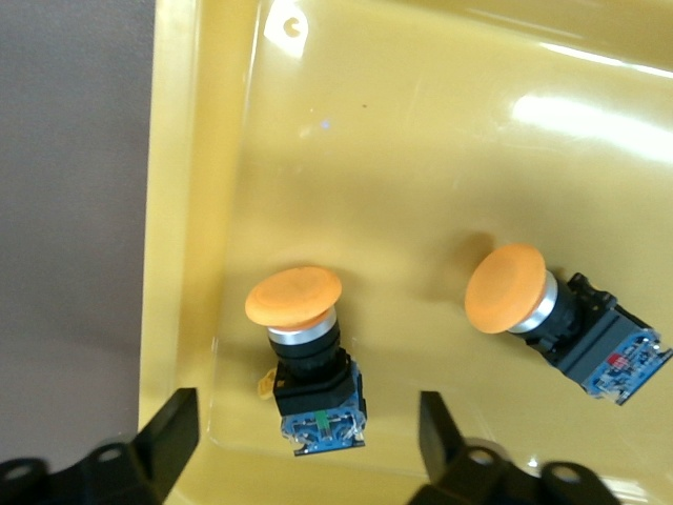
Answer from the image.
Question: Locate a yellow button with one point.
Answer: column 303, row 352

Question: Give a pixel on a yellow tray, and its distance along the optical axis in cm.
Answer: column 421, row 158, 16.6 centimetres

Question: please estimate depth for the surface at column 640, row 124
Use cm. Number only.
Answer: 16.3

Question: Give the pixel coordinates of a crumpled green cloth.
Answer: Not visible

